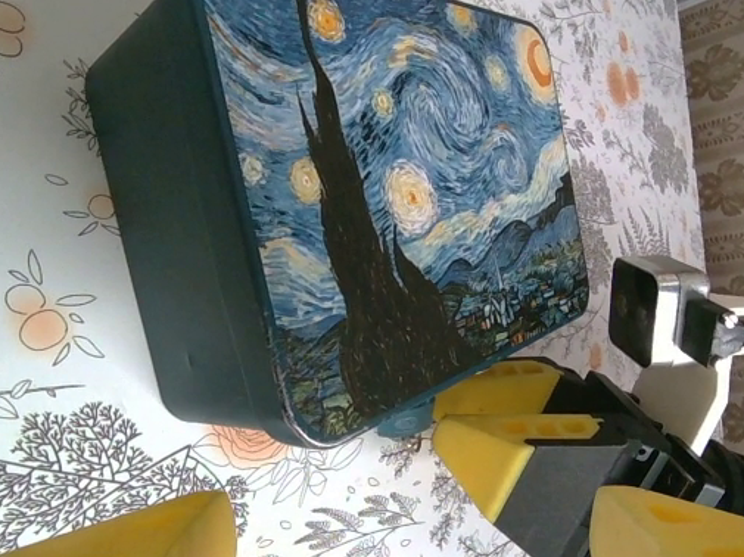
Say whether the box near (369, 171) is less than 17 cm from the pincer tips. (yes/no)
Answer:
Yes.
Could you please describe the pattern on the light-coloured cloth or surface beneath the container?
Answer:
It has a botanical pattern of grey line-drawn plants with peach-orange flowers and fruit.
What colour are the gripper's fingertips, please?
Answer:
Yellow
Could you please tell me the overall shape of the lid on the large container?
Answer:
Rectangular with rounded corners
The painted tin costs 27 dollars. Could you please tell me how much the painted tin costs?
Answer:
The painted tin costs 27 dollars.
